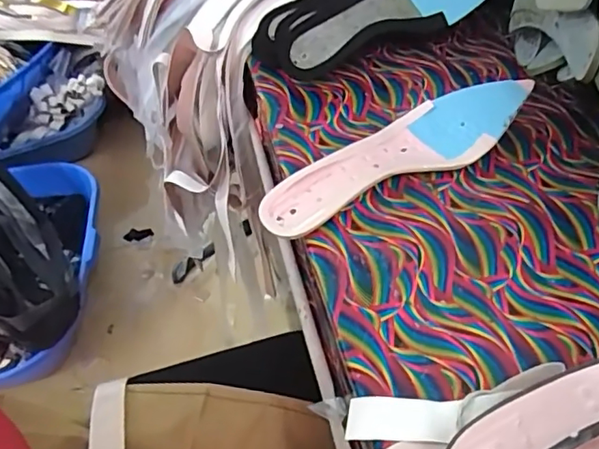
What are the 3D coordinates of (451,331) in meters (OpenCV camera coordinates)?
(0.099, 0.069, 0.341)

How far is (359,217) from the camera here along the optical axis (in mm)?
411

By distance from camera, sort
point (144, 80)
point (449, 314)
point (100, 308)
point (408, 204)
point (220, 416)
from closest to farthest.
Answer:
point (449, 314), point (408, 204), point (220, 416), point (144, 80), point (100, 308)

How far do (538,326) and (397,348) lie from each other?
9.5cm

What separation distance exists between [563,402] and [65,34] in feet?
5.151

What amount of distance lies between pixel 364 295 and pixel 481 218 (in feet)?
0.381

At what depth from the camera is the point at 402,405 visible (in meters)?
0.308

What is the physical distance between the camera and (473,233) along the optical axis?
39.1cm

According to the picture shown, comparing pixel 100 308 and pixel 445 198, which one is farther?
pixel 100 308

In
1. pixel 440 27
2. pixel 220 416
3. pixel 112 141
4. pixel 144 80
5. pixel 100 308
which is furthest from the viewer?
pixel 112 141

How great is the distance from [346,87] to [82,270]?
76.5cm

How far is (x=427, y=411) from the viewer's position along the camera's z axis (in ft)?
0.996

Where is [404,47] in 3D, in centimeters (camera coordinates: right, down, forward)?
(11.3, -18.8, 55.7)

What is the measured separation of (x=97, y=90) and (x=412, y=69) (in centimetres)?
113.3

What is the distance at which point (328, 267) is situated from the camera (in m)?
0.380

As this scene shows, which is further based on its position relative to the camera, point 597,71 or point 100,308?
point 100,308

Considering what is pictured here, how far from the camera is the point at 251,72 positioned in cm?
54.9

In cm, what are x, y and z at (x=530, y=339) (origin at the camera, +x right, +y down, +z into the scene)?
(15.0, 7.5, 33.4)

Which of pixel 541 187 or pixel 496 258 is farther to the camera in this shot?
pixel 541 187

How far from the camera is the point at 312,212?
414mm

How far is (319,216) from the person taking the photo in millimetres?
409

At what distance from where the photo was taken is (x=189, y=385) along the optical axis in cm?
47.8

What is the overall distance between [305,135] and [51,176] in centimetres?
98.3
